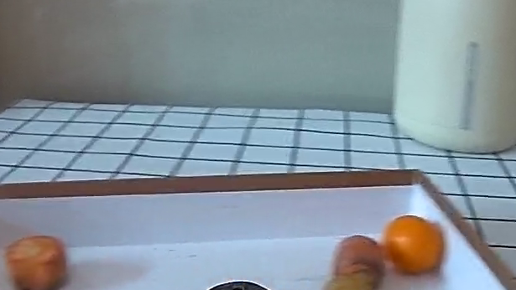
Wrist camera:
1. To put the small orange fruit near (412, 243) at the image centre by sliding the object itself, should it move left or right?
left
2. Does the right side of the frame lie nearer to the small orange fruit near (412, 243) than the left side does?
yes
